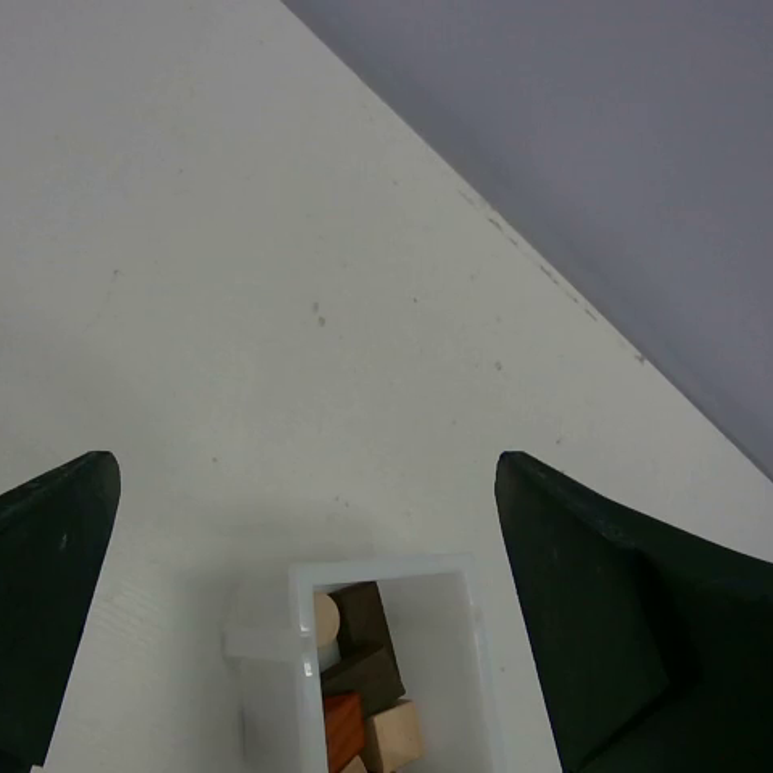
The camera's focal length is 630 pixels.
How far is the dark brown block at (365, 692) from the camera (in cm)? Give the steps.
Real size ≈ 3.5 cm
Opposite edges: (348, 658), (375, 712)
Size in pixels = √((375 - 348)² + (712 - 658)²) = 60 px
Depth = focal length × real size / size in pixels = 630 × 3.5 / 60 = 36.8 cm
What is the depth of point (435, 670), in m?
0.38
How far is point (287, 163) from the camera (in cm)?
47.7
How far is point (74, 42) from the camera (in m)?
0.40
